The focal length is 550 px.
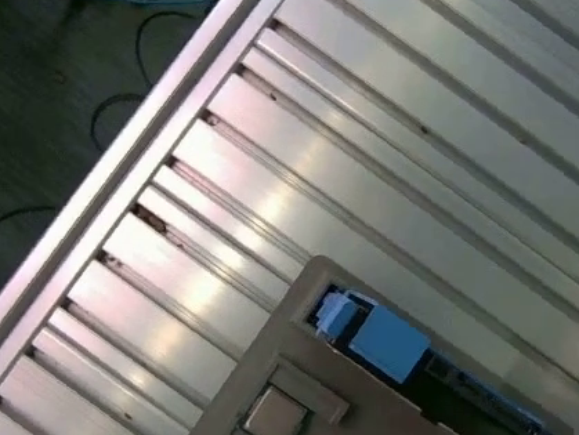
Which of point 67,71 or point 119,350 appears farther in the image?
point 67,71

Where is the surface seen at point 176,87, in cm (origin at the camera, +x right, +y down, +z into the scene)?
(-7.8, -8.9, 39.1)

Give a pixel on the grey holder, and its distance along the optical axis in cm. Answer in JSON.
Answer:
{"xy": [225, 406], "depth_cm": 35.3}

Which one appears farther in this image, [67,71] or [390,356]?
[67,71]

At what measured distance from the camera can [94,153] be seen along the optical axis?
1.241 metres

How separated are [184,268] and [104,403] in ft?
0.352

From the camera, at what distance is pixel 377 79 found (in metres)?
0.390

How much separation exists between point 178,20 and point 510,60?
1.031 meters

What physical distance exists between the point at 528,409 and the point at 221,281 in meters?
0.225

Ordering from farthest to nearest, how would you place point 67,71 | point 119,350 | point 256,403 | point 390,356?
1. point 67,71
2. point 119,350
3. point 256,403
4. point 390,356

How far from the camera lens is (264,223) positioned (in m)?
0.380

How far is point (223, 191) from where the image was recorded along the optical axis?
38.3 centimetres

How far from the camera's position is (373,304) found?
0.716 ft

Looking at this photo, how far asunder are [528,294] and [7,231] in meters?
1.160

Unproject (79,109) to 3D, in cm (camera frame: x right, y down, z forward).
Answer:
(-46.1, -23.5, 125.3)

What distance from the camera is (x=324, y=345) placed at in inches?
14.06

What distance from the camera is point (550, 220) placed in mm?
375

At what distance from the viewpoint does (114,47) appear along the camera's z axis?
4.164 feet
